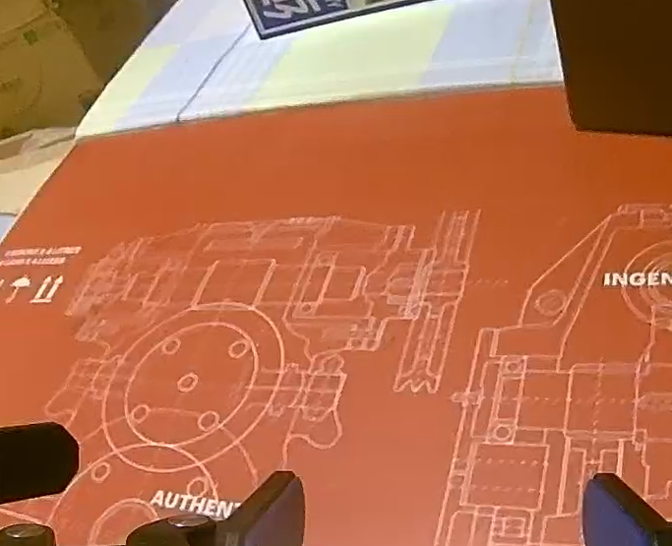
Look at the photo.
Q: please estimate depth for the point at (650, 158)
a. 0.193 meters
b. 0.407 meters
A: b
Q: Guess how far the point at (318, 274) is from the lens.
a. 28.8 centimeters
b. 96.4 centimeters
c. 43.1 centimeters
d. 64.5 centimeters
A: c
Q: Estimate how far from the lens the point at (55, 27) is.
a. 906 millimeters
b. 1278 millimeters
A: b
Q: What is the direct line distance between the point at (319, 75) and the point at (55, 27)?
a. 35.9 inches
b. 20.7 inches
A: a
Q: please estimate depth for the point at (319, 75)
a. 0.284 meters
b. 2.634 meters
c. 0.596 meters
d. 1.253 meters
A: c
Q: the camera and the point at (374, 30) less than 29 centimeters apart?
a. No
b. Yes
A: a
